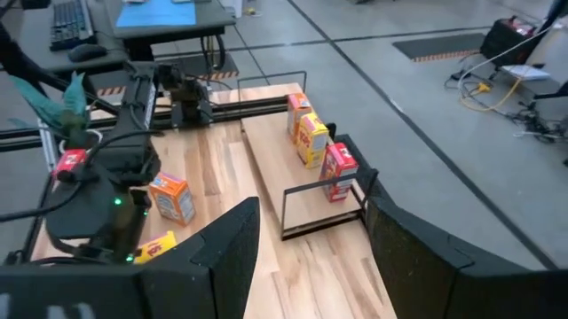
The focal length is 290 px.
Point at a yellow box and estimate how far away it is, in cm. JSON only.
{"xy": [311, 142], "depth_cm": 69.9}
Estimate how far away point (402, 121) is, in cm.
239.4
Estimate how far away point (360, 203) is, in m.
0.69
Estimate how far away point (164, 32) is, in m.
1.07
